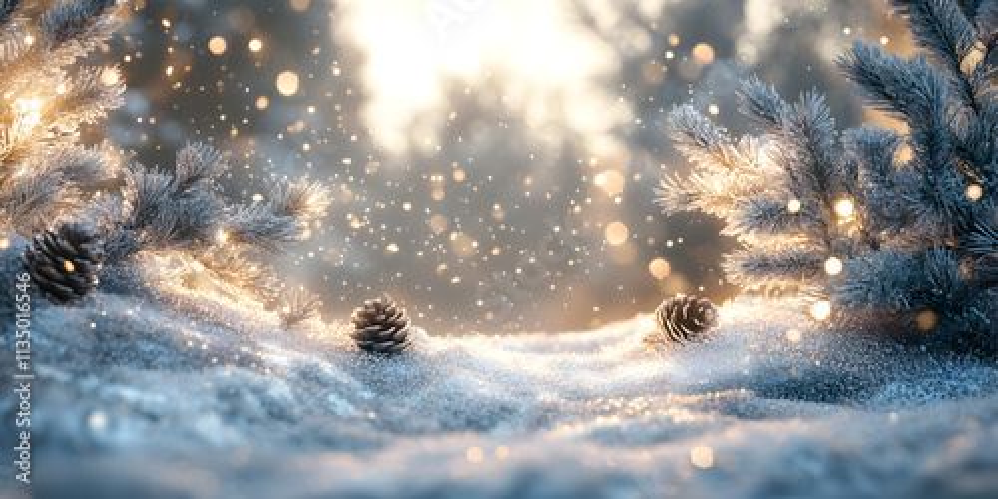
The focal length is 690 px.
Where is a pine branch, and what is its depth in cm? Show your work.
Pixel: (775, 220)
Endpoints: (729, 216), (827, 226)
Size in the image = sqrt((827 - 729)^2 + (226 - 216)^2) = 99 px
True size ≈ 8.4 cm
Depth = focal length * true size / size in the image = 690 * 8.4 / 99 = 58.5 cm
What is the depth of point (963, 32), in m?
0.51
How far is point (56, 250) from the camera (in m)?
0.45
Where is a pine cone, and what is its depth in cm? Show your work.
Pixel: (64, 260)
Endpoints: (34, 282), (98, 236)
Size in the image = sqrt((98 - 34)^2 + (282 - 236)^2) = 79 px
True size ≈ 5.2 cm
Depth = focal length * true size / size in the image = 690 * 5.2 / 79 = 45.4 cm
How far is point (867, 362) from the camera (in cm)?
53.1
